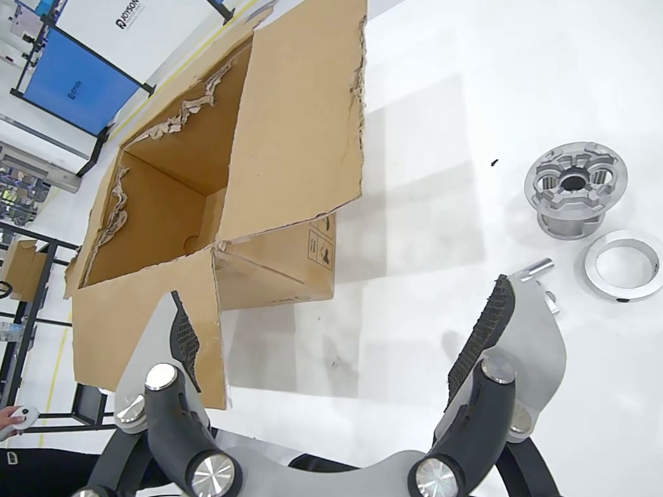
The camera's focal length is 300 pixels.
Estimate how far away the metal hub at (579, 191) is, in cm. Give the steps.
Actual span ≈ 5.7 cm
Edge pixels: (537, 160), (606, 212)
Apparent span = sqrt((606 - 537)^2 + (212 - 160)^2) = 86 px
Depth = focal length * actual span / apparent span = 300 * 5.7 / 86 = 19.9 cm
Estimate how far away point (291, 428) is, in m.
0.331
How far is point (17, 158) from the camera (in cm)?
341.8
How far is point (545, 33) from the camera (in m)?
0.290
